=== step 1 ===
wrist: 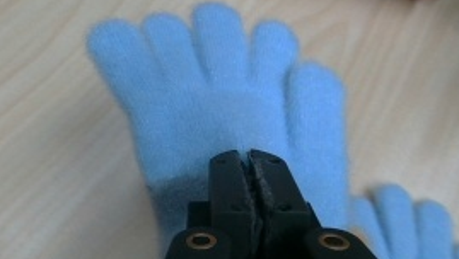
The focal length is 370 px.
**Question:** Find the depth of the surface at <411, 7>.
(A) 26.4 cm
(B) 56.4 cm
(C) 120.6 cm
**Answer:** (A)

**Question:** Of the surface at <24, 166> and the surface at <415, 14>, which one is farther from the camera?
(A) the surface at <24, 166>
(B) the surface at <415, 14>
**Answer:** (B)

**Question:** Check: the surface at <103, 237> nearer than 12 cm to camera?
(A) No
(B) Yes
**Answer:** (A)

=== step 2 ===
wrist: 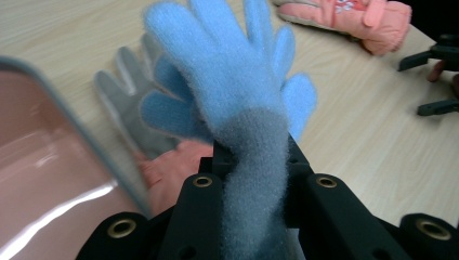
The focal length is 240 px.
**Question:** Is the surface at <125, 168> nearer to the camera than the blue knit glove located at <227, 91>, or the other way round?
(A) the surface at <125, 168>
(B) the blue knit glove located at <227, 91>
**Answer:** (B)

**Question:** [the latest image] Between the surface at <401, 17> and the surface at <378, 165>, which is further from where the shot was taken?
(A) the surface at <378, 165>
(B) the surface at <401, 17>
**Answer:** (B)

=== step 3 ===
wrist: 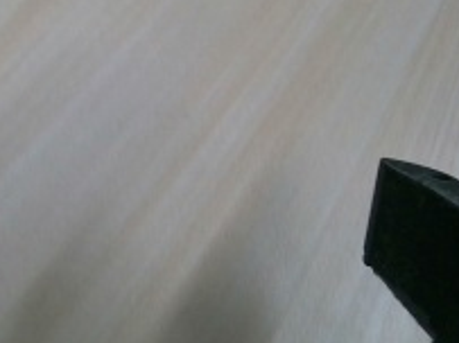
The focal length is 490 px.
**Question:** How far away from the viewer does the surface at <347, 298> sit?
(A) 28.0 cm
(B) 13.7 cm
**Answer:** (B)

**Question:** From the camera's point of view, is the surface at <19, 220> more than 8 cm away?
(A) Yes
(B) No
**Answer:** (A)

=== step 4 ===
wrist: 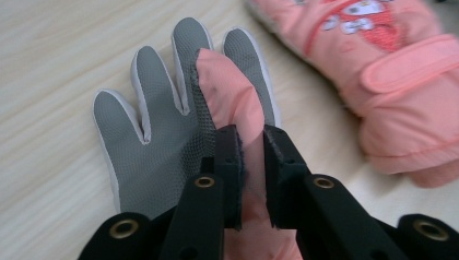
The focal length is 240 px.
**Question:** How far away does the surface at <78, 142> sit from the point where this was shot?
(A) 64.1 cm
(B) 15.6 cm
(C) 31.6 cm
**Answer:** (B)

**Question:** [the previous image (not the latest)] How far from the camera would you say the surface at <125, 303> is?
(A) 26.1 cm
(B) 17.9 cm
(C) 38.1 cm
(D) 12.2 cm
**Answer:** (D)

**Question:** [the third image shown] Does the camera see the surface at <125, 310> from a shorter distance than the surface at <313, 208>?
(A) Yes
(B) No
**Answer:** (A)

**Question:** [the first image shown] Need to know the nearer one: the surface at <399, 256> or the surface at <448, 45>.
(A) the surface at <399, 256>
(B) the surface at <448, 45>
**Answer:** (A)

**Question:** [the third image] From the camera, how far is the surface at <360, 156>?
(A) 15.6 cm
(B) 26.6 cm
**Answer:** (A)

